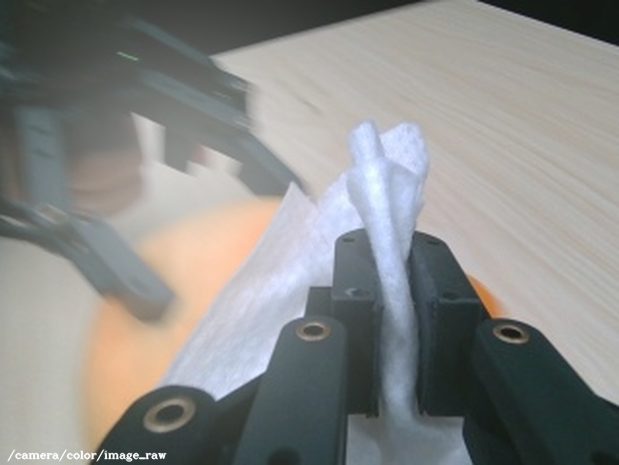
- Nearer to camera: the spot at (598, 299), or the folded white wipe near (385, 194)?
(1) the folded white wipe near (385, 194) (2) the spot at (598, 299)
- (1)
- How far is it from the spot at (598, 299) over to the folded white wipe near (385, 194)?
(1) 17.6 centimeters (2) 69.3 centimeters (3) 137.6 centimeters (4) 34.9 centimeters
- (1)
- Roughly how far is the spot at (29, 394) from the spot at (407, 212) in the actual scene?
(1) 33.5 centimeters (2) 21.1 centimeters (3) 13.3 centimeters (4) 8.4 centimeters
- (2)
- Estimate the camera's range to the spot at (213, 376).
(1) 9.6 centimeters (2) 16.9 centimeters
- (1)
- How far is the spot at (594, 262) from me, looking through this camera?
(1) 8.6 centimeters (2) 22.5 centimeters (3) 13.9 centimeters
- (2)
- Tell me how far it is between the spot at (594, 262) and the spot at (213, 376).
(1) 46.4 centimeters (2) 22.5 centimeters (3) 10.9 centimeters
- (2)
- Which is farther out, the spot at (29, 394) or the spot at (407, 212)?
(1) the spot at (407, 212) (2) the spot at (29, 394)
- (2)
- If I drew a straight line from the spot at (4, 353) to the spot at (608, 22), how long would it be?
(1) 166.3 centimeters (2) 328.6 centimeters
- (1)
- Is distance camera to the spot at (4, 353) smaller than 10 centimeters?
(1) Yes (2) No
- (2)
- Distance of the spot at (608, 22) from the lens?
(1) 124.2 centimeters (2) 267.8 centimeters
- (1)
